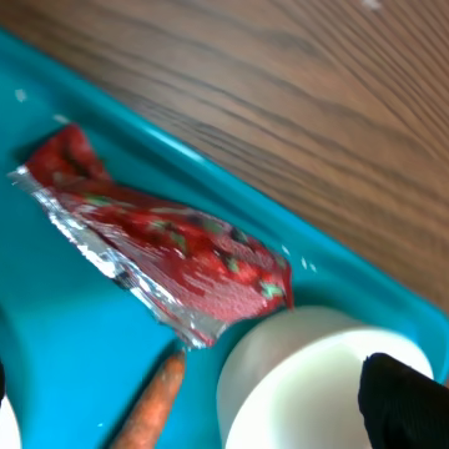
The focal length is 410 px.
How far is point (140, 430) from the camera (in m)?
0.211
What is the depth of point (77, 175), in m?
0.167
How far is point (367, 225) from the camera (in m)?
0.231
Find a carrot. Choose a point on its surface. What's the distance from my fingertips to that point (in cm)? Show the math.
Where the fingertips would meet: pixel (179, 369), depth ~ 9.5 cm
Carrot: pixel (145, 424), depth ~ 21.1 cm
Forward = object depth - fingertip depth = 21.1 - 9.5 = 11.6 cm
Right of the fingertips ~ -1.9 cm
Down from the fingertips ~ 7.0 cm
Distance = sqrt(forward**2 + right**2 + down**2) = sqrt(11.6**2 + (-1.9)**2 + 7.0**2) = 13.7 cm
